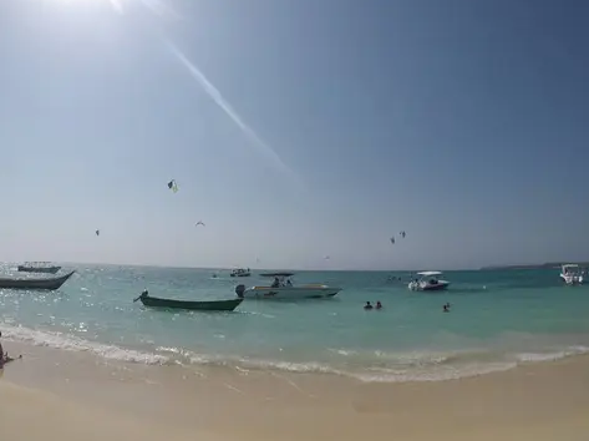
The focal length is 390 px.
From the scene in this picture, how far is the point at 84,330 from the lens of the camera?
17177mm

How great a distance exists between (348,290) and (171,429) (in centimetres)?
5173

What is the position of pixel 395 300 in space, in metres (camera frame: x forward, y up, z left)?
(41.59, -8.54, -10.48)

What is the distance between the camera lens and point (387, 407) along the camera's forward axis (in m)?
8.49

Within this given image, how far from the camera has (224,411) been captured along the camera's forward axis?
788 centimetres

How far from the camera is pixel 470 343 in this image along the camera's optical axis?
56.3 ft

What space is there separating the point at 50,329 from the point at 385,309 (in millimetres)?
24066

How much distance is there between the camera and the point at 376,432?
7.11 m

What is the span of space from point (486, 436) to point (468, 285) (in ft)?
224

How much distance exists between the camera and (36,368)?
10.5 m

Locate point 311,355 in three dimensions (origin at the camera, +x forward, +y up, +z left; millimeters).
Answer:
(13795, -4827, -601)

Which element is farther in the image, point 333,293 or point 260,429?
point 333,293

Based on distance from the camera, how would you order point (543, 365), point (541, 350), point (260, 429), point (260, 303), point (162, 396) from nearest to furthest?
point (260, 429), point (162, 396), point (543, 365), point (541, 350), point (260, 303)

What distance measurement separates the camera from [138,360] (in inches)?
470

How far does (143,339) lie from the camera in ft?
51.9

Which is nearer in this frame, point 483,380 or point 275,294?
point 483,380

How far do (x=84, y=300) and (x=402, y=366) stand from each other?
3038 centimetres

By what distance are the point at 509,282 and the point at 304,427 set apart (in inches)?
3359

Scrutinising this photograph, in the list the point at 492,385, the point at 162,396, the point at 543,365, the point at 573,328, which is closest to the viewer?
the point at 162,396

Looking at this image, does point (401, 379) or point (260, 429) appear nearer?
point (260, 429)

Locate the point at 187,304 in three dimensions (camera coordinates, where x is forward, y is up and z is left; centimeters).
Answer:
(2850, -632, 799)

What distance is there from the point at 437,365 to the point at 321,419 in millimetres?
6499

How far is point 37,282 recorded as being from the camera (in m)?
43.7
